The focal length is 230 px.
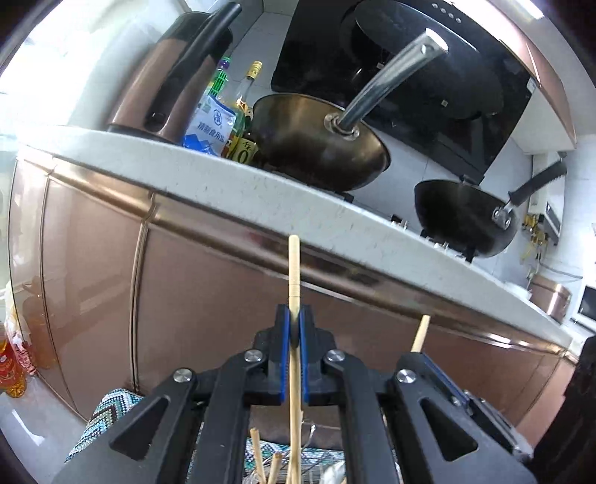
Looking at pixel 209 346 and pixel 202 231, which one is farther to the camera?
pixel 209 346

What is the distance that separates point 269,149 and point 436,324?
1.377ft

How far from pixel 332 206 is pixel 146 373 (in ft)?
1.05

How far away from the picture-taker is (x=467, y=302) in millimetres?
207

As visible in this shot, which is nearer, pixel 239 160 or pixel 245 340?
pixel 245 340

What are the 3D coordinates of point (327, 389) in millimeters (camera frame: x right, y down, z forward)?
(11, 47, 67)

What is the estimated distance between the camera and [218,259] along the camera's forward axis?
20.4 centimetres

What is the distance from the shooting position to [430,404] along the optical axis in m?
0.05

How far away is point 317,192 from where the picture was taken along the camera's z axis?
0.19 meters

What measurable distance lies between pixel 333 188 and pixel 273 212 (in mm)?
327

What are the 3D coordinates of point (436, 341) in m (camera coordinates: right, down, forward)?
(0.170, 0.111, 0.223)

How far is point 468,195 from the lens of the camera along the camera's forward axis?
14.51 inches

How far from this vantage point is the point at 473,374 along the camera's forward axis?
0.24 metres

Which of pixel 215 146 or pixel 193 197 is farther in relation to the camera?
pixel 215 146

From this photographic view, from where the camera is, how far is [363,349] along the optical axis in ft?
0.73

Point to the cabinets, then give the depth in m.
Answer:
(209, 298), 0.211 m

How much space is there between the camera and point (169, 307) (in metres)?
0.21

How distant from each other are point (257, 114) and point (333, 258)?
348mm
